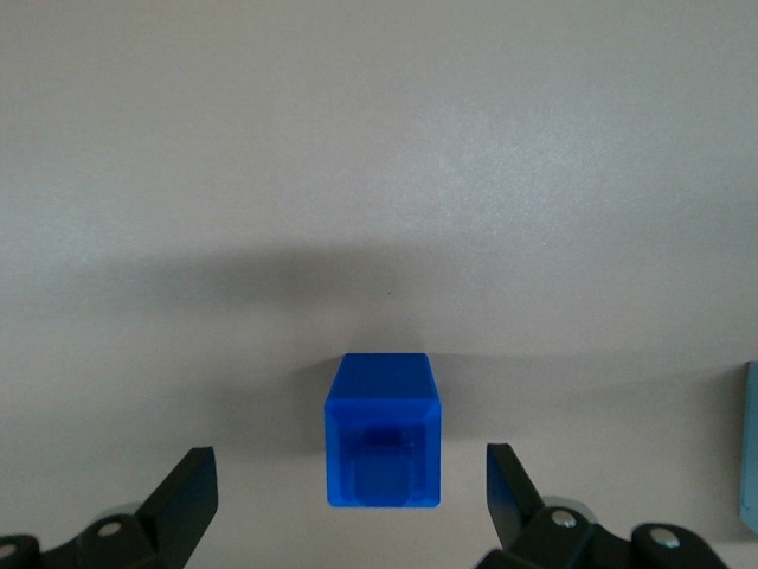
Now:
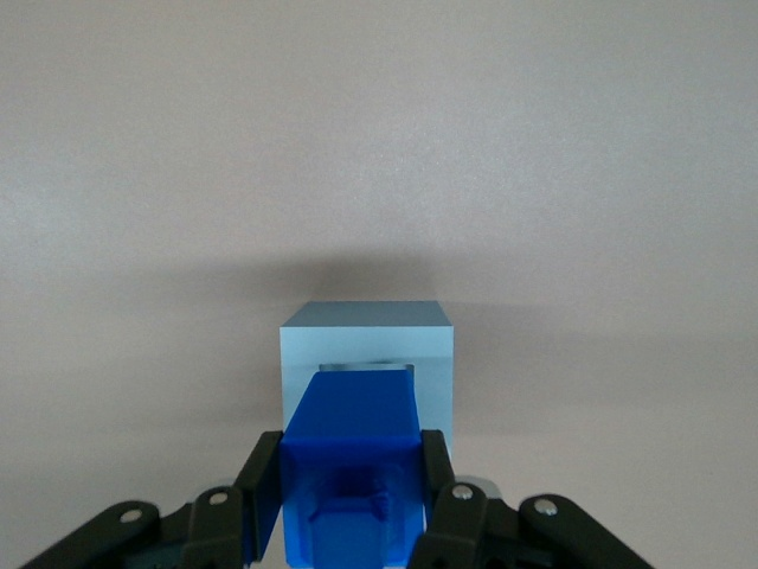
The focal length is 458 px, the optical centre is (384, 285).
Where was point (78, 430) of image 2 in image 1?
[428, 538]
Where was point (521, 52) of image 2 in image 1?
out of view
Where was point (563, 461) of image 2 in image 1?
out of view
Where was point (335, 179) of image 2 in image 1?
out of view
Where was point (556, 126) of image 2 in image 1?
out of view
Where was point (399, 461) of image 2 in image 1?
moved
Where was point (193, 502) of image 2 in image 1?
on the gripper
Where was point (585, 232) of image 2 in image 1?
out of view
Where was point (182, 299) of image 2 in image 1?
[579, 370]
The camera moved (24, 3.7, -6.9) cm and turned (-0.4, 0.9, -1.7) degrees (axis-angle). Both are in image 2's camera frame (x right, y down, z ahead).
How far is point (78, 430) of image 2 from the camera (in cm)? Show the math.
Same point in image 1: (428, 538)
Lens distortion: small
Corrected for the turn = (428, 538) rotated by (0.4, -0.9, 1.7) degrees = (413, 535)
Parallax in x = 413 - 78 = 335 px
Pixels from centre = 413 - 384 = 29 px
Depth = (focal length * move right - pixels from centre * move ahead) / parallax = (458 * 24 - 29 * (-6.9)) / 335 = (10992 - (-200.1)) / 335 = 11192.1 / 335 = 33.4 cm
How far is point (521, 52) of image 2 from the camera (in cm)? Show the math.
Same point in image 1: out of view, so can't triangulate
Depth ~ 29.2 cm
